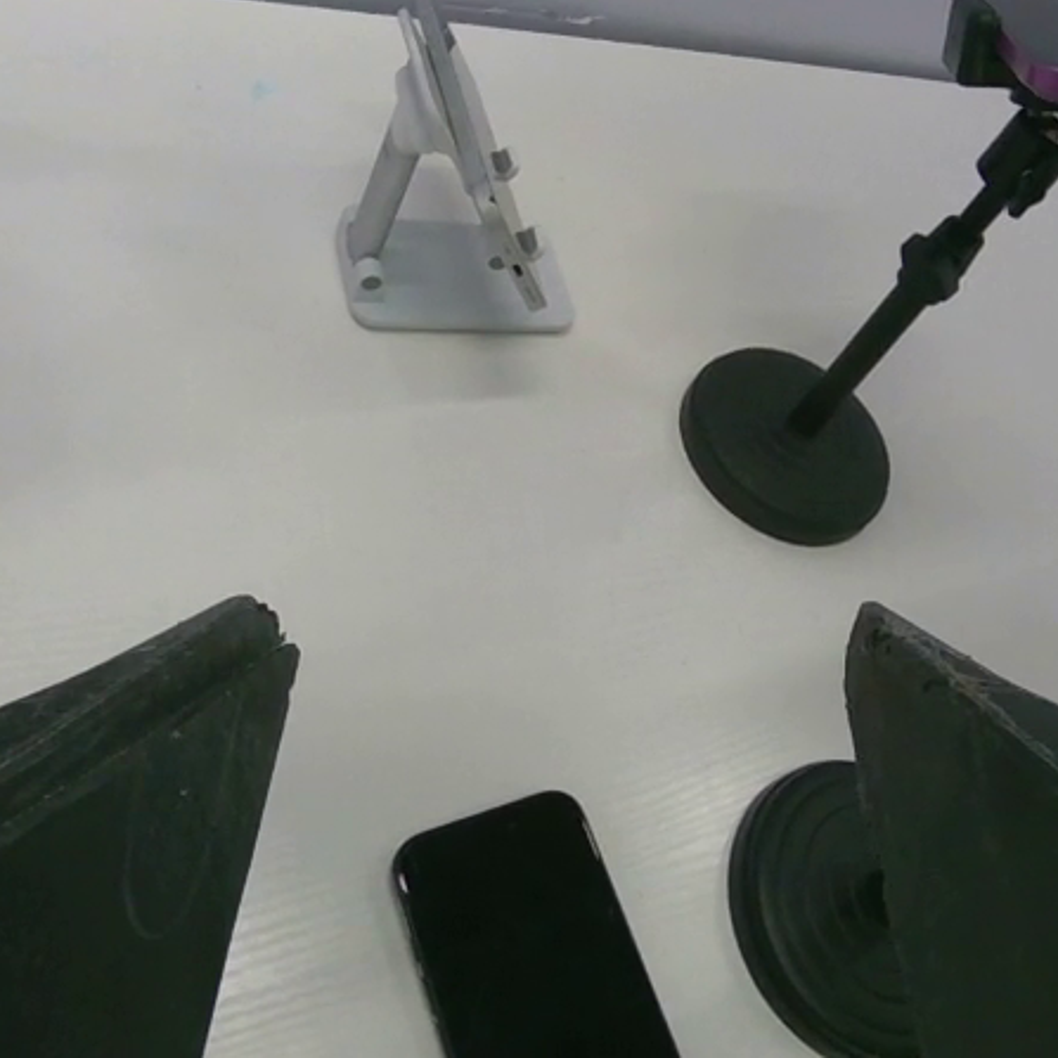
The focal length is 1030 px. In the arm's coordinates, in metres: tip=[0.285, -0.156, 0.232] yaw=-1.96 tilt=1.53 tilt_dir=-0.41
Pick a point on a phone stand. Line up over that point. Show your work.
Phone stand: pixel (436, 275)
Where the gripper would land: (329, 956)
Offset right in the picture: about 0.000 m
Offset up in the picture: about 0.300 m
Picture right, in the arm's axes = (cos(yaw), sin(yaw)) = (cos(-1.96), sin(-1.96)) = (-0.379, -0.925)
Picture up, in the arm's axes = (-sin(yaw), cos(yaw)) = (0.925, -0.379)
Move = offset right * picture right + offset up * picture up = 0.000 * (-0.379, -0.925) + 0.300 * (0.925, -0.379) = (0.278, -0.114) m
Goal = tip + move = (0.285, -0.156) + (0.278, -0.114) = (0.563, -0.270) m
Length of the move = sqrt(0.278^2 + (-0.114)^2) = 0.300 m
Lined up before moving (within 0.02 m)? 0.300 >= 0.02, so no
